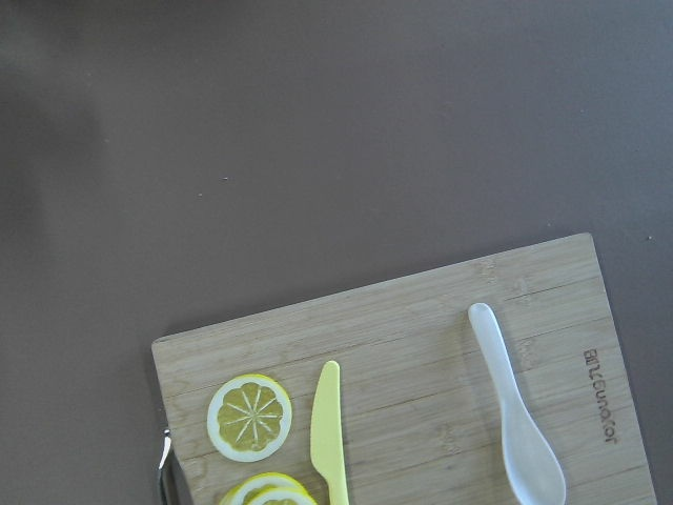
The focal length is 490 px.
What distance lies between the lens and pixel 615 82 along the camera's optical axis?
39.3cm

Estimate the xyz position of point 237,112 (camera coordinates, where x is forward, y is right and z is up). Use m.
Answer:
(0.372, -0.076, 0.109)

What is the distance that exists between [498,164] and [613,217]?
0.100 m

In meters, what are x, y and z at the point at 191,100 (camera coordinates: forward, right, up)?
(0.370, -0.110, 0.117)

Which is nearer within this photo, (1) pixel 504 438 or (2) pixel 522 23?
(1) pixel 504 438

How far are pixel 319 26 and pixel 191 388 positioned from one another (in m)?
0.287

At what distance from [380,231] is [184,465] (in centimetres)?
21.6

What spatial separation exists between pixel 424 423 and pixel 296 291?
13.2cm

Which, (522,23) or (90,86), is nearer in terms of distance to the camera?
(90,86)

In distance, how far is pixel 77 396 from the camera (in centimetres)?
35.0

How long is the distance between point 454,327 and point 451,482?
0.110 metres

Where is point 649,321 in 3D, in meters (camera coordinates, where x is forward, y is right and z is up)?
(0.381, 0.244, -0.052)

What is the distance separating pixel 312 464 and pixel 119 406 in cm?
14.5

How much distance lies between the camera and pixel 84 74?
0.367 metres

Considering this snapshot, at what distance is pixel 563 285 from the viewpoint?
365mm

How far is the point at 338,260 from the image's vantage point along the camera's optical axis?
14.52 inches

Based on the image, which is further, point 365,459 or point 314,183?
point 314,183

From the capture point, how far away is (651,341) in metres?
0.380

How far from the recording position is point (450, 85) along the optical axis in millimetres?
384

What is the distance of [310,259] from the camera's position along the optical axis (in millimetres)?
368

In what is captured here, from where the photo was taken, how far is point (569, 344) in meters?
0.362
